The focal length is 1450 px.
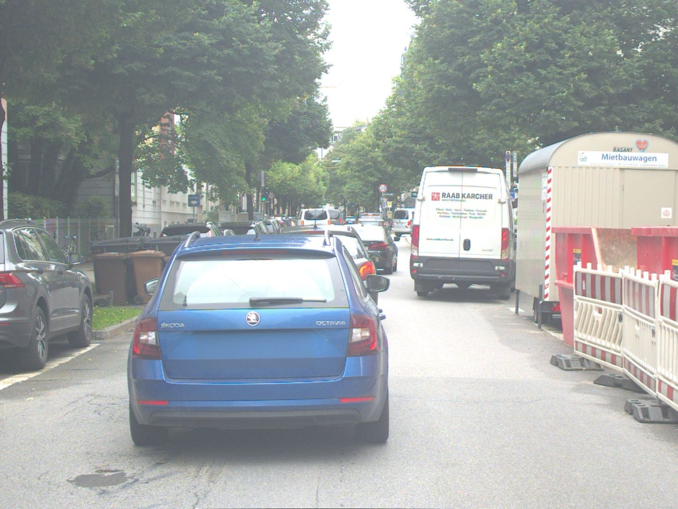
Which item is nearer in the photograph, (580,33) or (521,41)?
(521,41)

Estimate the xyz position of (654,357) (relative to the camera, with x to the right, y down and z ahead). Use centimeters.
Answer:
(270, 87, 1249)

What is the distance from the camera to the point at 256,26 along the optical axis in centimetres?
3021

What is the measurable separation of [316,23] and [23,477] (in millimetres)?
24795

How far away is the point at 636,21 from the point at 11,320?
24232 mm

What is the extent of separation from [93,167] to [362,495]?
4348cm

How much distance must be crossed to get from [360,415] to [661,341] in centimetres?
426

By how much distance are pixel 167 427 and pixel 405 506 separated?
1695 mm

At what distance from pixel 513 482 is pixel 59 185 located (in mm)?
44472

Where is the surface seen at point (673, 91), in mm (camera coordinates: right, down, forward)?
(8109, -3907, 35256)

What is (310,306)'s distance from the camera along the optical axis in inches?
347

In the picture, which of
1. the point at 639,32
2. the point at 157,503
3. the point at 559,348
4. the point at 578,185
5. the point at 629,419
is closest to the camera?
the point at 157,503

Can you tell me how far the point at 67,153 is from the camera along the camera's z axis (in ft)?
169

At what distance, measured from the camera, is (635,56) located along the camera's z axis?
127ft

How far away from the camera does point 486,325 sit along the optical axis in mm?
22081

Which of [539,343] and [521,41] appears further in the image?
[521,41]

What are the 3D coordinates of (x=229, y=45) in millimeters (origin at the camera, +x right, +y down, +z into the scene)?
(-2343, -4440, 30956)

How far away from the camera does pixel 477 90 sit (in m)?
34.9

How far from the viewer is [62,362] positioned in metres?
16.4

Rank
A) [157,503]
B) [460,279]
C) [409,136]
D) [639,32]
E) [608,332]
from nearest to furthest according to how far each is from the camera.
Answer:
[157,503] → [608,332] → [460,279] → [639,32] → [409,136]

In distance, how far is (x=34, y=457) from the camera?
962 centimetres

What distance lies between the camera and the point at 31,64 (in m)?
23.0

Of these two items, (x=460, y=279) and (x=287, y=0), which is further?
(x=287, y=0)
